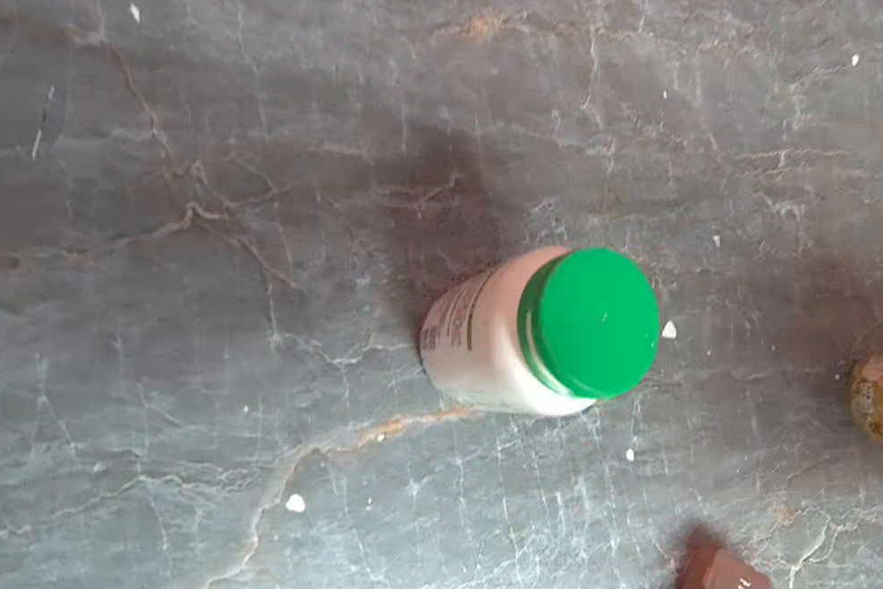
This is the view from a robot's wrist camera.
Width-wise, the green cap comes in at 42 millimeters.
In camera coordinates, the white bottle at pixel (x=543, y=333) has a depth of 162 millimeters.
